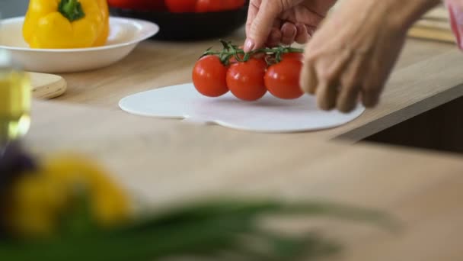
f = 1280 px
Does the cherry tomato on vine located at x=247, y=79 fall at a range of less than 400 centimetres from the camera? True or false? True.
Work out how far the yellow bell pepper located at x=61, y=198 is from the camera's viewpoint. Roughly 82.9 centimetres.
How long would a straight line from the yellow bell pepper located at x=61, y=198 to the cherry tomato on vine located at x=247, y=79 be? Roughly 64.2 centimetres.
Distance between the surface at x=362, y=198 and the green vine stem located at x=246, y=56 please Roughly 59.1 centimetres.
Estimate how far from the lens the surface at x=440, y=211 is. Roughly 89.4 centimetres.
Let me know the depth of the bunch of tomatoes located at x=250, y=72. Roughly 145.6 centimetres.
What's the distance between the bunch of tomatoes located at x=250, y=72 and the surface at x=440, y=211? Roughly 58.9 centimetres.
Depth reading at the green vine stem located at x=246, y=56? Roughly 147.7 centimetres.
